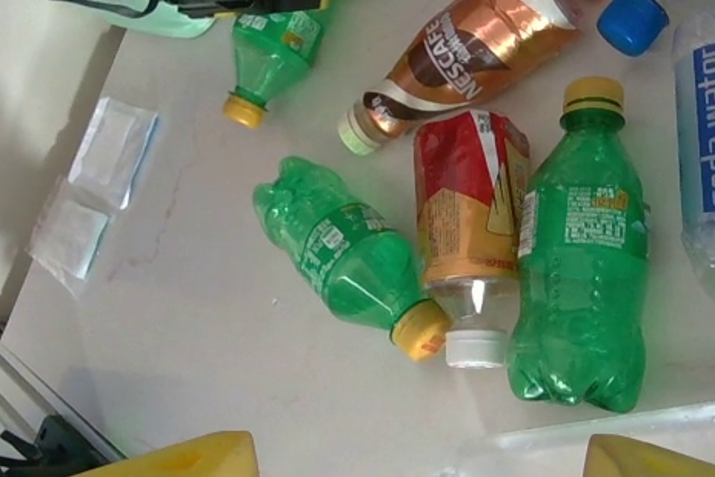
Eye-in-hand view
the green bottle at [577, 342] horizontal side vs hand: right
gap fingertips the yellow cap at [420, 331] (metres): 0.225
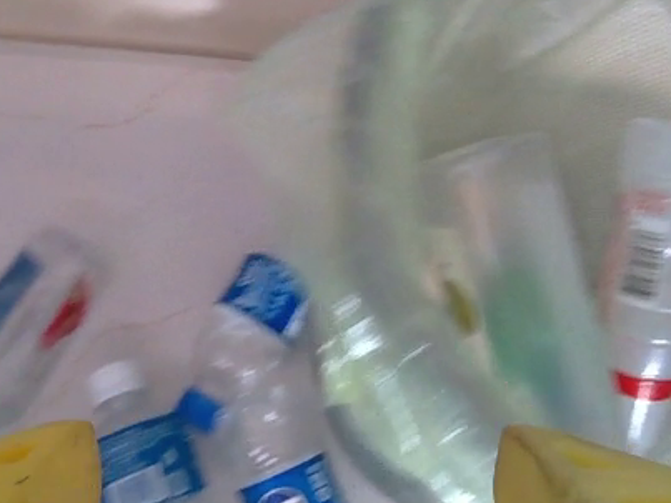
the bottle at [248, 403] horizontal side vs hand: left
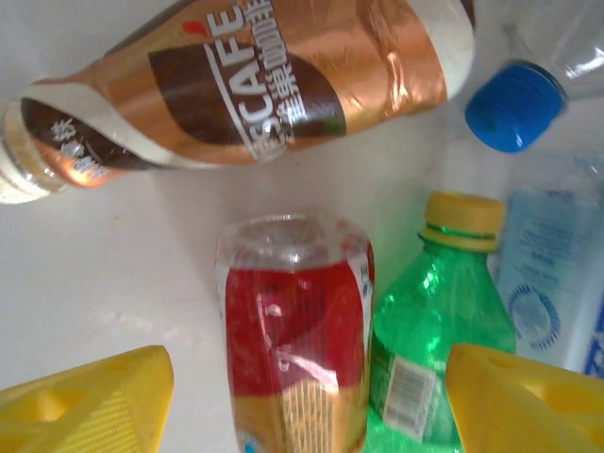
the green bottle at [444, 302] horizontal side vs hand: right
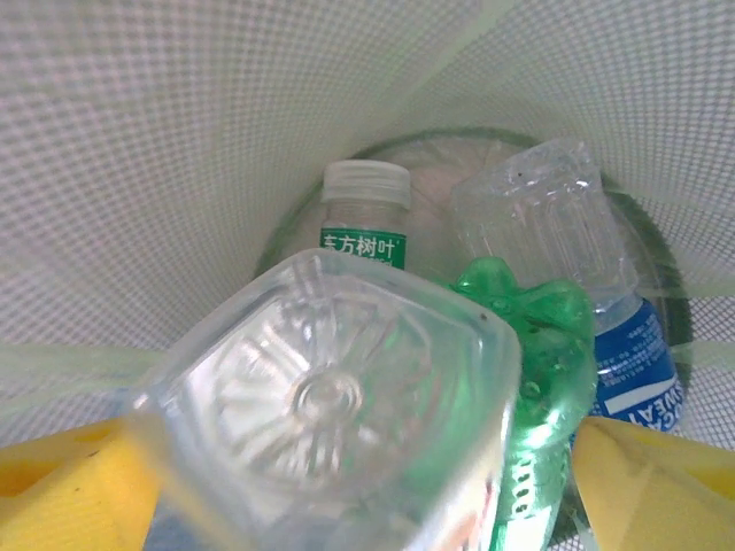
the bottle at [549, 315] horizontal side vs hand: right
